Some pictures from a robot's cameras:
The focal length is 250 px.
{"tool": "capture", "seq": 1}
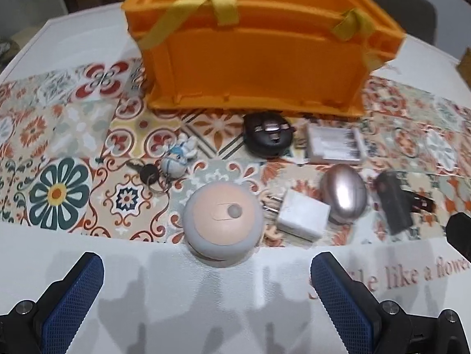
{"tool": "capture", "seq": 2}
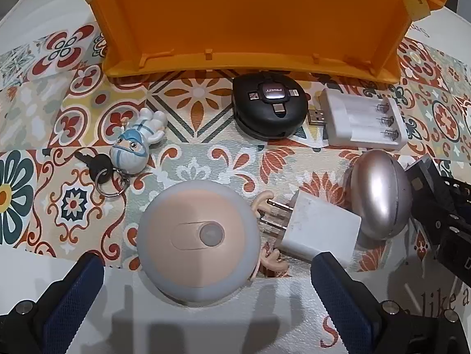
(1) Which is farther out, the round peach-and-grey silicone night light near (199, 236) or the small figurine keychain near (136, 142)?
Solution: The small figurine keychain.
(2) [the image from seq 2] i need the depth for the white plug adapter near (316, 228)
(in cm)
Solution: ~13.4 centimeters.
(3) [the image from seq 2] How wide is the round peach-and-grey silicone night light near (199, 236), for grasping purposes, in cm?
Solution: ~6.8 centimeters.
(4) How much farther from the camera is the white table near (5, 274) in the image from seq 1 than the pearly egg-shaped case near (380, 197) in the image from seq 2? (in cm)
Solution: 7.9 centimeters.
